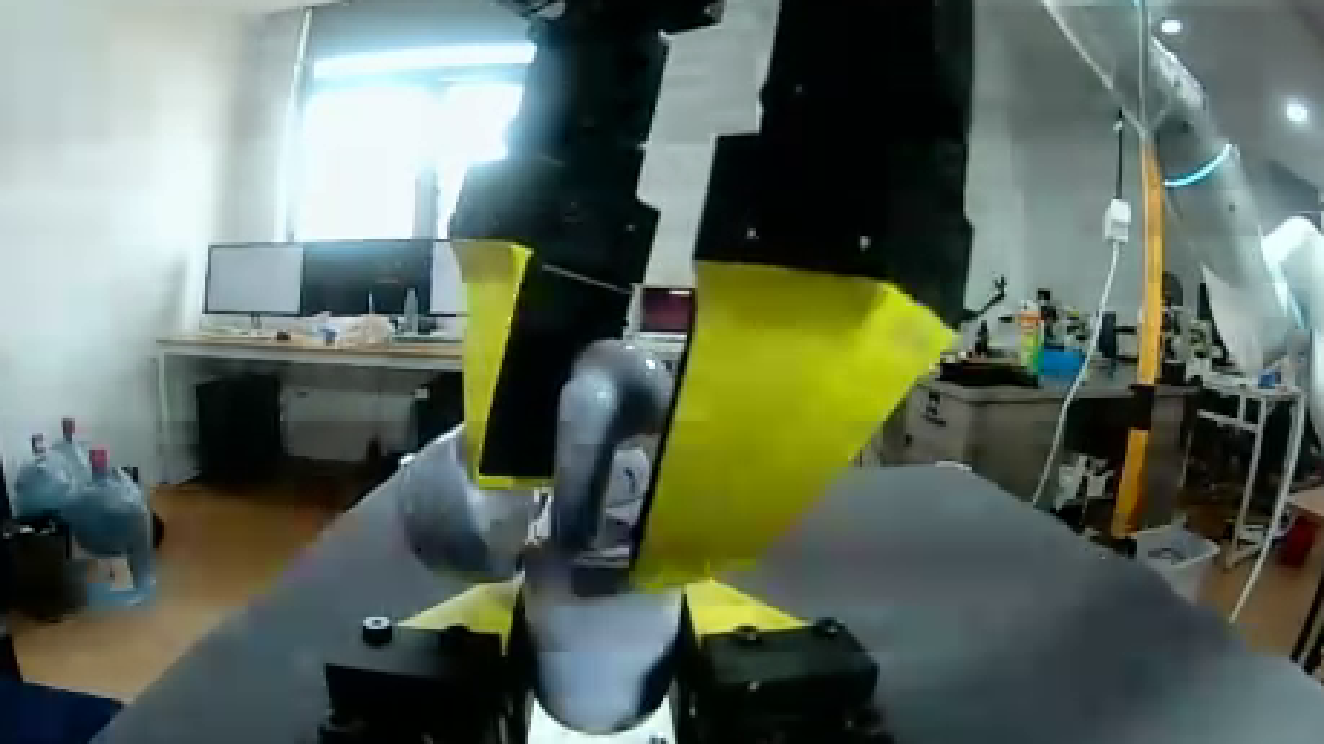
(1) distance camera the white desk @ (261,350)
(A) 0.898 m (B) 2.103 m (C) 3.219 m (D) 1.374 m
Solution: B
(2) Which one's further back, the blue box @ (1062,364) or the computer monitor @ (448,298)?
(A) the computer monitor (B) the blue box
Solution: A
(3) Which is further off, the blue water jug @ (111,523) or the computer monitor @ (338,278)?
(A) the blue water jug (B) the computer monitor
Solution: B
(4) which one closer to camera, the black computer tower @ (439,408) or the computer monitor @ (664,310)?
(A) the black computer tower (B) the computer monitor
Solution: A
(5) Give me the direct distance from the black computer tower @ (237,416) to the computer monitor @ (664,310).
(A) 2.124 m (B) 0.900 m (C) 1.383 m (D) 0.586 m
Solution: A
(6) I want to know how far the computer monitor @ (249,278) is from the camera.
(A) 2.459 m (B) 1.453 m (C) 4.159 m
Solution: A
